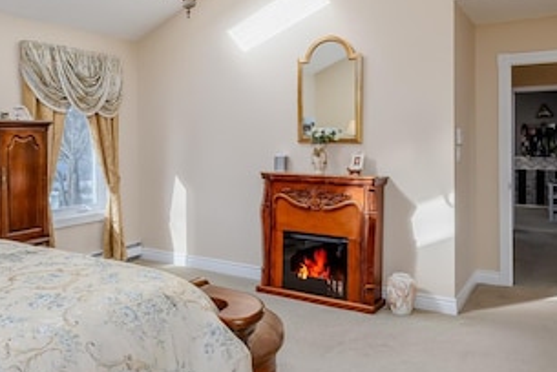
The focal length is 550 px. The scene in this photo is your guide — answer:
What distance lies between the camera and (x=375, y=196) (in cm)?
433

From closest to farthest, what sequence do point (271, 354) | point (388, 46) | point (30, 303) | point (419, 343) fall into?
point (30, 303) → point (271, 354) → point (419, 343) → point (388, 46)

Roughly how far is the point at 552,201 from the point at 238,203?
602 cm

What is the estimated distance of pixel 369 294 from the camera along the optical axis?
4.35 m

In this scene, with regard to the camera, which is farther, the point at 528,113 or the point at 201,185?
the point at 528,113

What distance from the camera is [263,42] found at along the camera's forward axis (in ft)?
16.2

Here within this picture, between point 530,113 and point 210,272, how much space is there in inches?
291

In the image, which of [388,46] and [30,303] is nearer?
[30,303]

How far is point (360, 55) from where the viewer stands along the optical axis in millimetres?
4531

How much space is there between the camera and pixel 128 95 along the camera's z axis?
5588 mm

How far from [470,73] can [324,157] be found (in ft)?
4.80

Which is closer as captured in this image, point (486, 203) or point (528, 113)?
point (486, 203)

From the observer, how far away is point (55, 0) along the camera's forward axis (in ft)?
14.3

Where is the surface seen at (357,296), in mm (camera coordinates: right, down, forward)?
(581, 834, 4424)

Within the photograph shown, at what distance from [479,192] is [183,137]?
2.80 meters

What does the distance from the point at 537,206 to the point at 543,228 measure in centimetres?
203

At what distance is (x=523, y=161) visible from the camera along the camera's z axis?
10017mm

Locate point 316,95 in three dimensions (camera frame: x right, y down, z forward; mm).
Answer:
(311, -780, 4735)

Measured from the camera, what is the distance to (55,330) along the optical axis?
1362 millimetres

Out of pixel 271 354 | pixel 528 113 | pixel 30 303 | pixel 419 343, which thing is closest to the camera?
pixel 30 303

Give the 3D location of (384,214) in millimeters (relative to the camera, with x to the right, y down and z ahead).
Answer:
(825, 212, 4577)

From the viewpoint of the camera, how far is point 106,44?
17.2ft

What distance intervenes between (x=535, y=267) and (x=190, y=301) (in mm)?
5040
